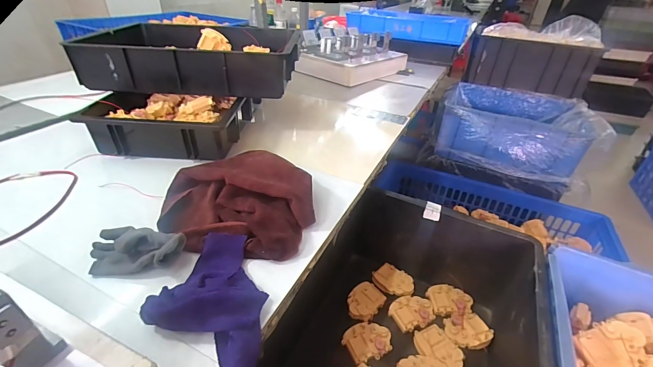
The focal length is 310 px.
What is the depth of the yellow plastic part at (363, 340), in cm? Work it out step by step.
Edge pixels: (341, 343), (390, 343)
Physical size ~ 10.0 cm
Size in pixels = 390 - 341 = 49 px
Depth = focal length * physical size / size in pixels = 310 * 10.0 / 49 = 63.3 cm
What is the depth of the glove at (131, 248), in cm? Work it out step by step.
Edge pixels: (90, 252), (182, 248)
Physical size ~ 12.5 cm
Size in pixels = sqrt((182 - 90)**2 + (252 - 248)**2) = 92 px
Depth = focal length * physical size / size in pixels = 310 * 12.5 / 92 = 42.1 cm
